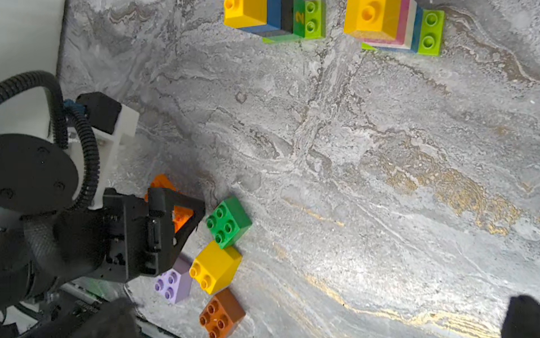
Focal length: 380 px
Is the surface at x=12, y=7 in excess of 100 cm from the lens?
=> Nope.
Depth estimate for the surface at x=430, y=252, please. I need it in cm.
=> About 29.0 cm.
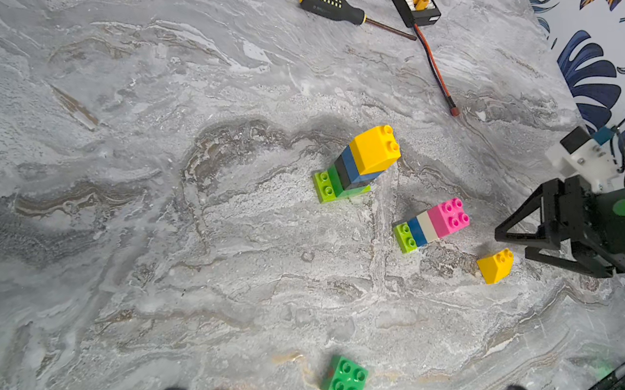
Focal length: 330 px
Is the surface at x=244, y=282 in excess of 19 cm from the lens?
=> Yep.
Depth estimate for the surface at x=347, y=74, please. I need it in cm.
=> About 44.6 cm.
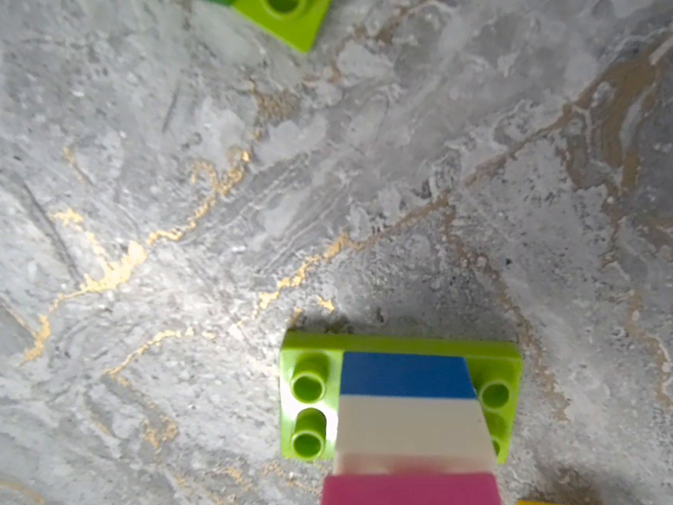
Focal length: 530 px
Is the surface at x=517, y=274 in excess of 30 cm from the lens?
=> Nope.
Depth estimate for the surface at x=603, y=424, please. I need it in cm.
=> About 14.7 cm.
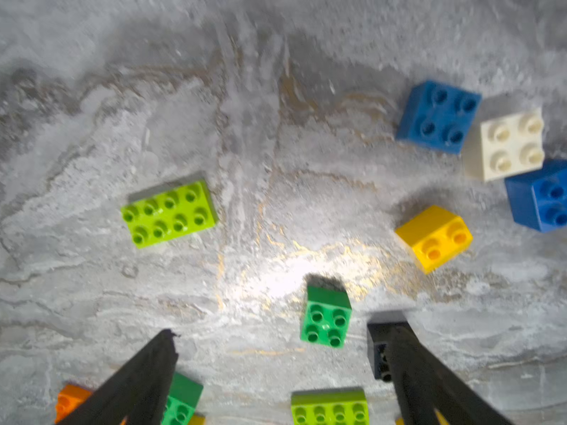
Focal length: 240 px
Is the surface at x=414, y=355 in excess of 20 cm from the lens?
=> Nope.
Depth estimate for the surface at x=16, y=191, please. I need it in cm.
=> About 18.5 cm.
